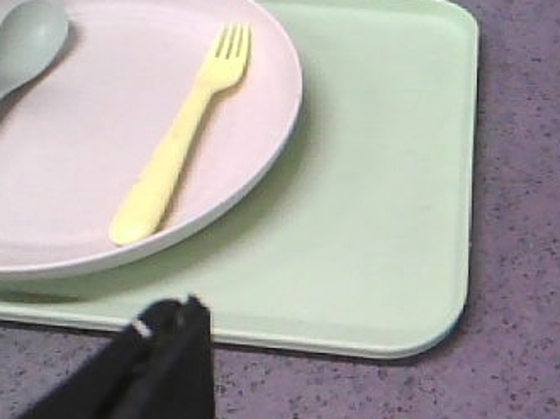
Question: Would you say the plate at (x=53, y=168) is left or right of the gripper?
[1] left
[2] right
Answer: 1

Question: How far away does the spoon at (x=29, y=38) sit from the point where this was shot?
[1] 5.7 in
[2] 13.0 in
[3] 8.6 in
[4] 19.6 in
Answer: 4

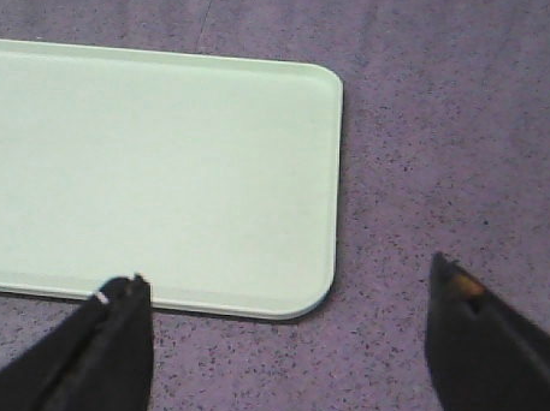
Question: Would you say the tray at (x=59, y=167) is left or right of the gripper?
[1] left
[2] right
Answer: 1

Question: How far away does the tray sit from the point where this was shot?
[1] 7.9 in
[2] 17.2 in
Answer: 2

